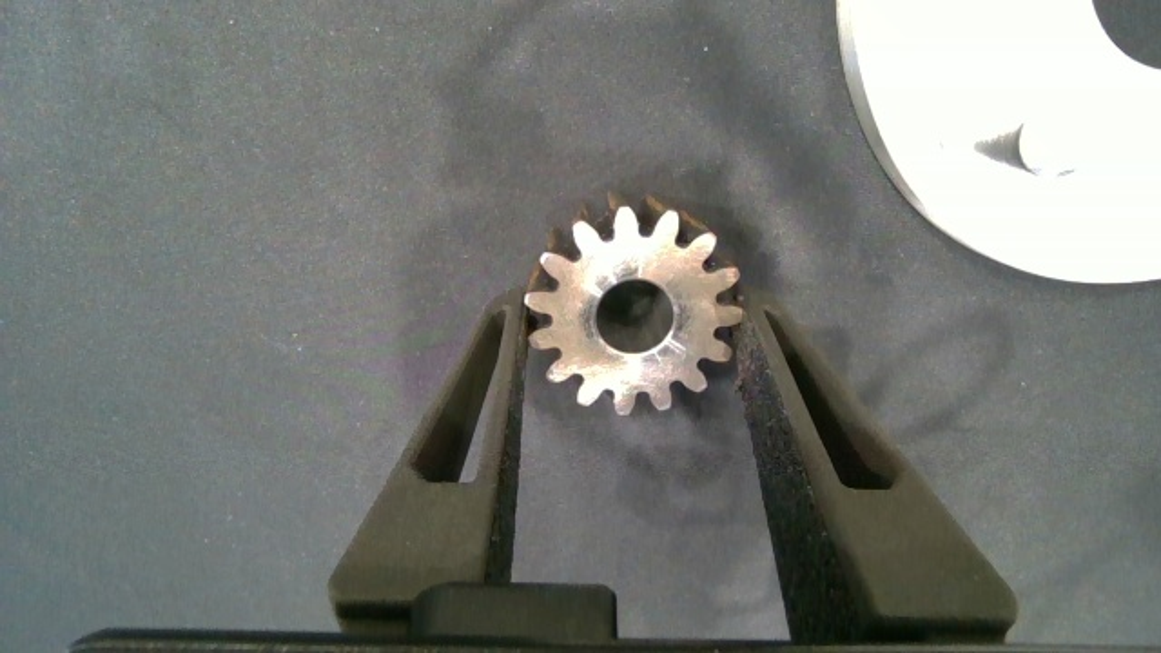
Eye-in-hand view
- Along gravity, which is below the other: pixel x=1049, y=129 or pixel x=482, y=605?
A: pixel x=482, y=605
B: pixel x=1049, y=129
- B
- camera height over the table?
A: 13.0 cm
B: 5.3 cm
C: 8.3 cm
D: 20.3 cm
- A
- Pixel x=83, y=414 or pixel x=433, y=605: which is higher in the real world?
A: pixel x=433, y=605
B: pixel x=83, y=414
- A
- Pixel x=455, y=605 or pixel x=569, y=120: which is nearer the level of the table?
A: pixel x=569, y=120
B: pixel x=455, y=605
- A
